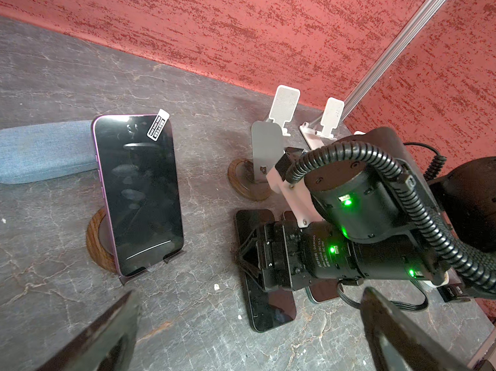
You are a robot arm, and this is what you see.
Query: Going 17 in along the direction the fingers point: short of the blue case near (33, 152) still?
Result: nope
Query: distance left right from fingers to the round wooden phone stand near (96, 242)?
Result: 6.6 in left
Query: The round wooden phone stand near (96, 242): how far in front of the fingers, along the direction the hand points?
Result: 5.0 in
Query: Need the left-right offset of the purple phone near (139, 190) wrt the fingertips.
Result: 4.2 in left
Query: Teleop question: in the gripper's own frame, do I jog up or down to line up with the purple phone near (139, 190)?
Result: down
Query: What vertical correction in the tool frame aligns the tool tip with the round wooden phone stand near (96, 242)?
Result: 3.3 in down
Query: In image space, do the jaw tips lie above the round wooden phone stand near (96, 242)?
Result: nope
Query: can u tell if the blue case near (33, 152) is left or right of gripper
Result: left
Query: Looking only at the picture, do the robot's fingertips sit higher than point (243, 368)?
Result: yep
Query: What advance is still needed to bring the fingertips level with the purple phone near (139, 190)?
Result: 5.0 in
